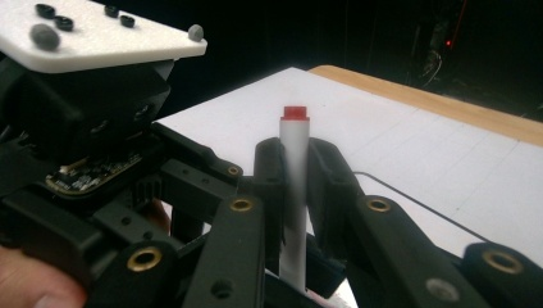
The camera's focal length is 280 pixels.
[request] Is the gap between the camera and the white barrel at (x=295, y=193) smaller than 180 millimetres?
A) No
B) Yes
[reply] B
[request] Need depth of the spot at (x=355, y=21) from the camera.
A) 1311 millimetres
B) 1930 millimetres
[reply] A
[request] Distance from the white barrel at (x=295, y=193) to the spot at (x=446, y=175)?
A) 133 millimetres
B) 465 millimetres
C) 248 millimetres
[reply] C
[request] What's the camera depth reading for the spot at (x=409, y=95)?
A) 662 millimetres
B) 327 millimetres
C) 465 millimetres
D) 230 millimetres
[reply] C
